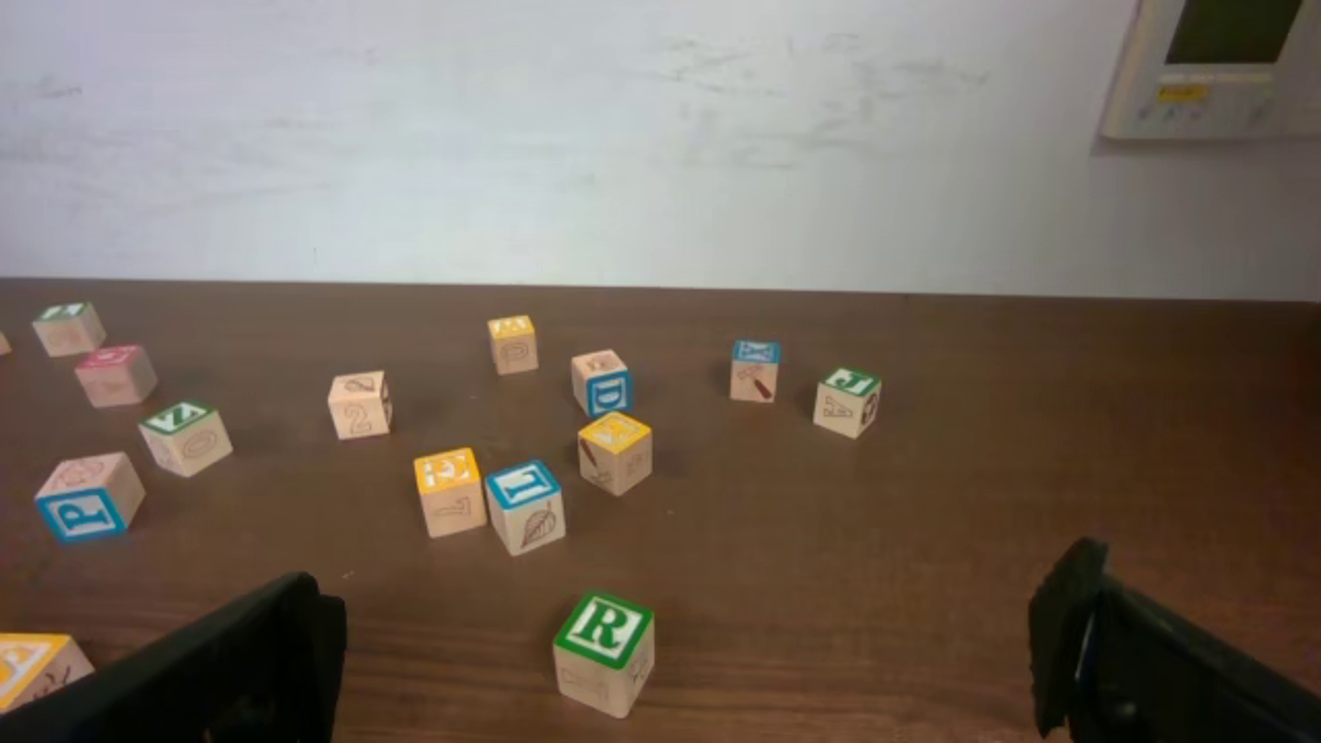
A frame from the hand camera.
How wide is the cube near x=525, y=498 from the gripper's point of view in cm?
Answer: ~3.4 cm.
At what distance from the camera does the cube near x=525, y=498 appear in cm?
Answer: ~32.7 cm.
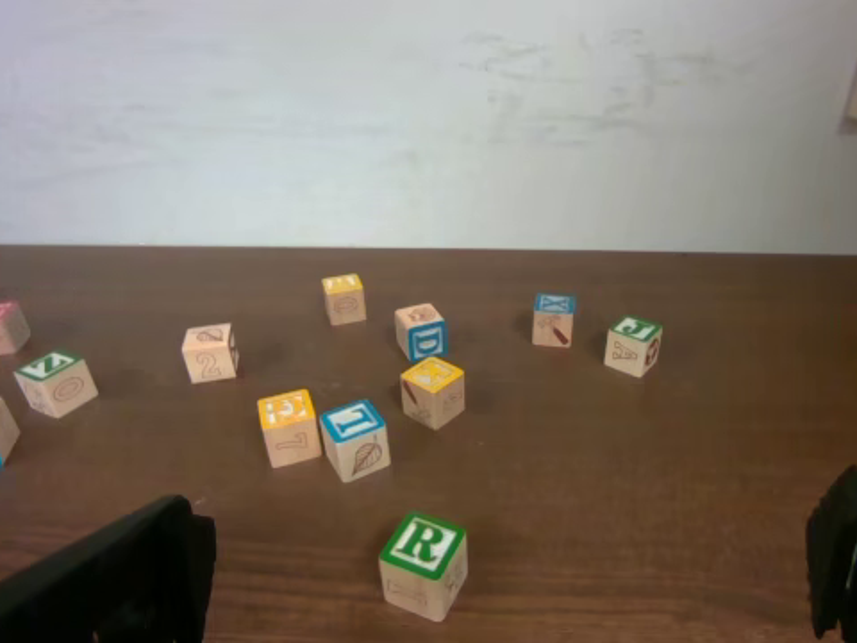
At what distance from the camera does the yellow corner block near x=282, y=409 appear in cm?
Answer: ~34.2 cm.
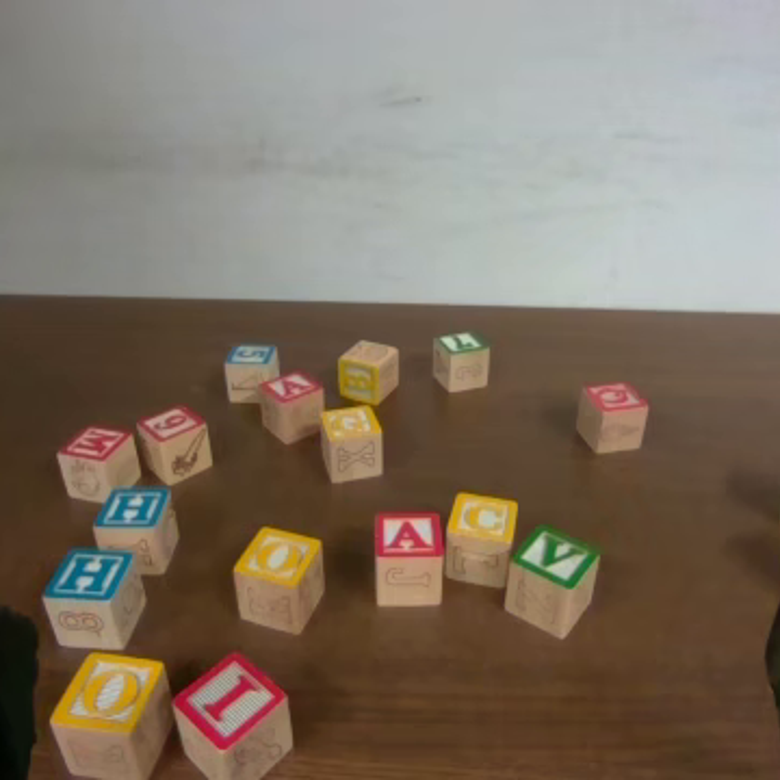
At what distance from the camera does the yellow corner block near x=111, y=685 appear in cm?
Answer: ~25.4 cm.
